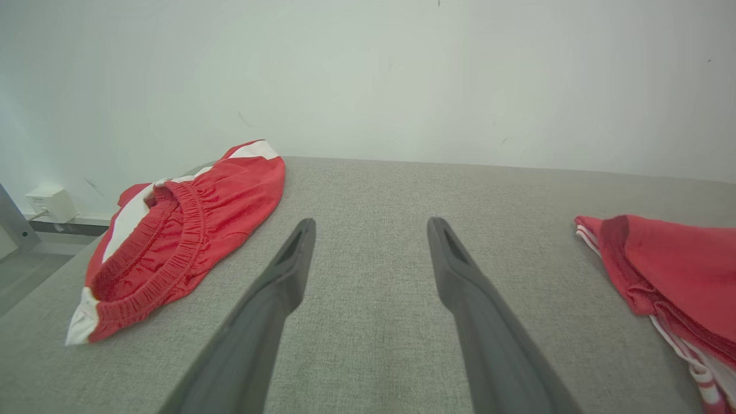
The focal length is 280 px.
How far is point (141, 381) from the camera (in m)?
0.170
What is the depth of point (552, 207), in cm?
33.0
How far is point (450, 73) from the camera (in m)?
0.536
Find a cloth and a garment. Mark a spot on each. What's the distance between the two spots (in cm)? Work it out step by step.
Cloth: at (668, 259), depth ≈ 21.7 cm
Garment: at (187, 217), depth ≈ 26.0 cm
Gap in the image plane ≈ 42.4 cm
Depth gap = 26.0 - 21.7 = 4.3 cm
Straight-line distance = √(gap in the image plane² + depth gap²) = √(42.4² + 4.3²) = 42.6 cm
